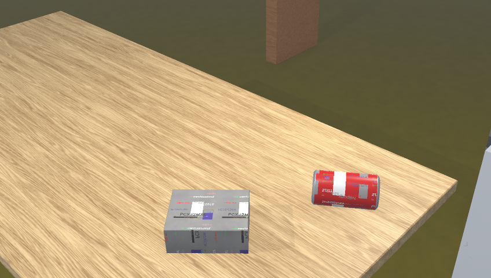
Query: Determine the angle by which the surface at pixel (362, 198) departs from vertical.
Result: 12°
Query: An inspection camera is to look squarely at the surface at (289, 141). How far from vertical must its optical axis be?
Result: 0°
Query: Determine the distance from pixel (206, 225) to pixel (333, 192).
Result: 24.3 cm
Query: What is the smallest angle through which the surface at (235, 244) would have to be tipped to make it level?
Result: 90°
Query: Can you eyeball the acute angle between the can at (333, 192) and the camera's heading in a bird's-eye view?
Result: 80°
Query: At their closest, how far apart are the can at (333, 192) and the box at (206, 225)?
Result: 11.5 cm
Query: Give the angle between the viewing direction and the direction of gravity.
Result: 57°
